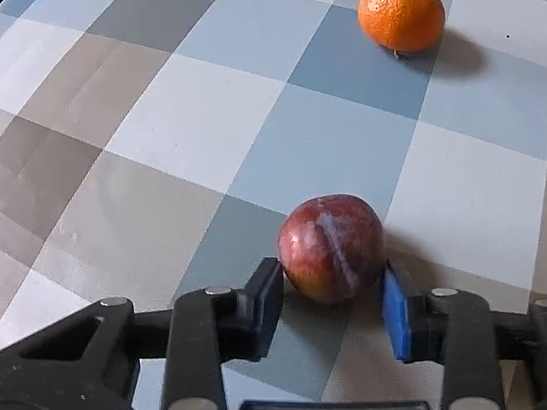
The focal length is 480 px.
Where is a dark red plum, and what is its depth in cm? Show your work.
Location: (331, 249)
Edges: (312, 198), (353, 297)
Size in pixels = √((353 - 312)² + (297 - 198)²) = 107 px
Real size ≈ 3.4 cm
Distance = focal length × real size / size in pixels = 480 × 3.4 / 107 = 15.3 cm
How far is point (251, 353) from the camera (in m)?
0.108
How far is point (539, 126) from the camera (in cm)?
21.9
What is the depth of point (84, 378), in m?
0.061
